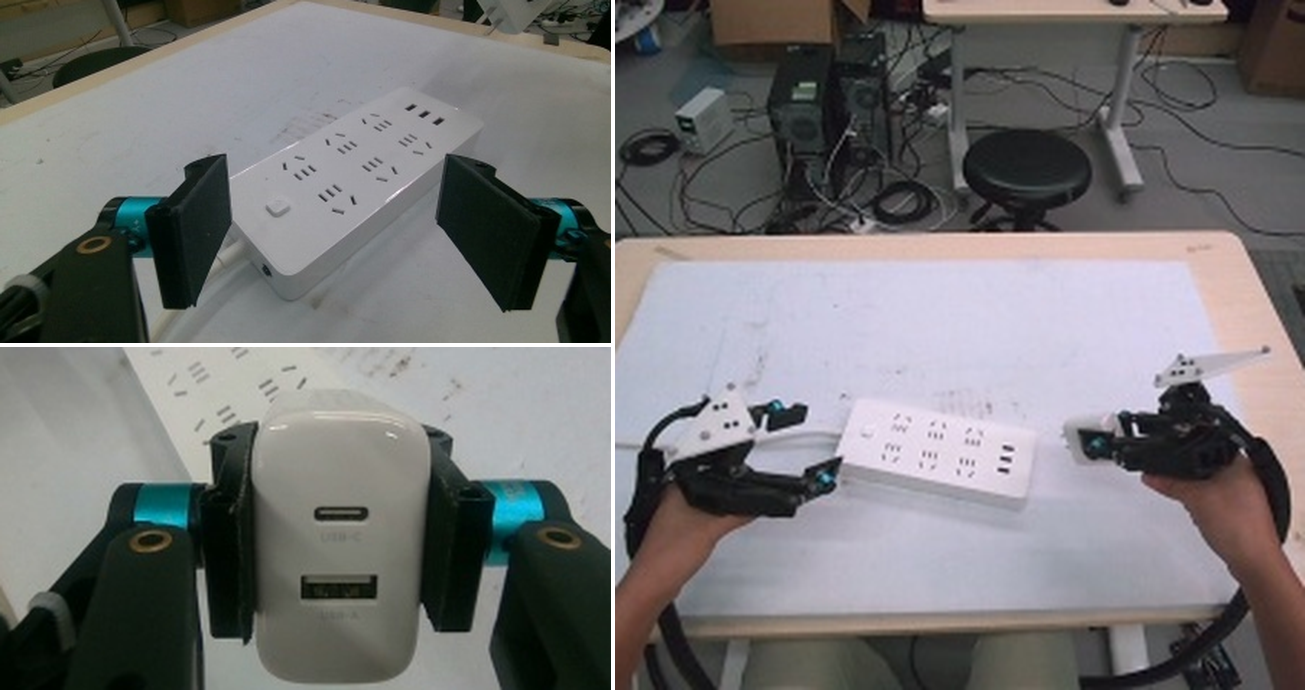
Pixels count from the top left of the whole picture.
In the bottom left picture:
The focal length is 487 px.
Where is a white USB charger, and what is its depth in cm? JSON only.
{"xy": [335, 546], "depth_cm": 9.5}
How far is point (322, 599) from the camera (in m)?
0.098
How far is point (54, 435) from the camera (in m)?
0.319
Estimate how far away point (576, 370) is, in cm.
23.3
